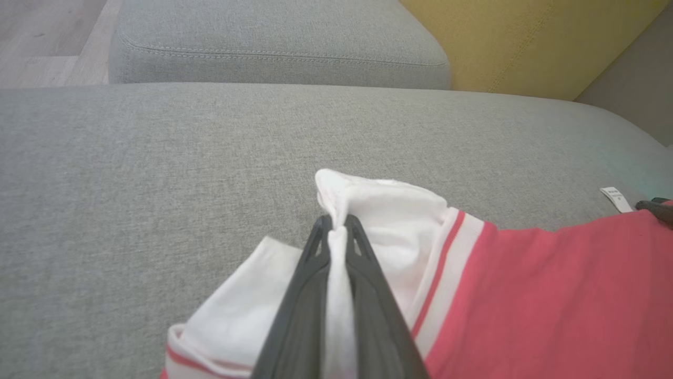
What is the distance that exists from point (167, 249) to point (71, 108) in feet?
0.468

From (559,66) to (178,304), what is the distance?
0.654m

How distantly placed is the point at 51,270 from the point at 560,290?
0.816ft

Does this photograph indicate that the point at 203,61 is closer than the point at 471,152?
No

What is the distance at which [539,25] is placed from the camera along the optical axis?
0.396 metres

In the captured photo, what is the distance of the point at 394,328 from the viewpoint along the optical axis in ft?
0.196

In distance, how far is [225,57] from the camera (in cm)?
32.5

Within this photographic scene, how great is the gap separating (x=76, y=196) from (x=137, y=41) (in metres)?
0.282

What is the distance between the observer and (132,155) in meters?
0.150

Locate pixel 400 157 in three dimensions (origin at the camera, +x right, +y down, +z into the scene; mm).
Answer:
(48, -33, 194)

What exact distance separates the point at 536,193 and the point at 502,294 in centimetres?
11.7

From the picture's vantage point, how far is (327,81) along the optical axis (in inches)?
14.99

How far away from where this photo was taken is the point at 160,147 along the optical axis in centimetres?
15.8

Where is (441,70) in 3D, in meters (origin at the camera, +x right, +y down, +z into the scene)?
(0.193, -0.241, 0.468)

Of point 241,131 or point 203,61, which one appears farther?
point 203,61

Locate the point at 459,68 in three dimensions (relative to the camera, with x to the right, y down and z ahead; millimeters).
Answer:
(251, -272, 519)

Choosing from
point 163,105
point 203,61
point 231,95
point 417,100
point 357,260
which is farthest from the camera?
point 203,61

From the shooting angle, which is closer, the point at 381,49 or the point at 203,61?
the point at 203,61

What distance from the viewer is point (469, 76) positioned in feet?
1.659

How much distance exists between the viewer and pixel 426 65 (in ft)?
1.459

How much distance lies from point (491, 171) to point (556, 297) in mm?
105

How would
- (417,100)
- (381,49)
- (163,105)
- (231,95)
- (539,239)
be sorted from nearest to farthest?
1. (539,239)
2. (163,105)
3. (231,95)
4. (417,100)
5. (381,49)

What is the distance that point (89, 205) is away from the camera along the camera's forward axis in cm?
12.5
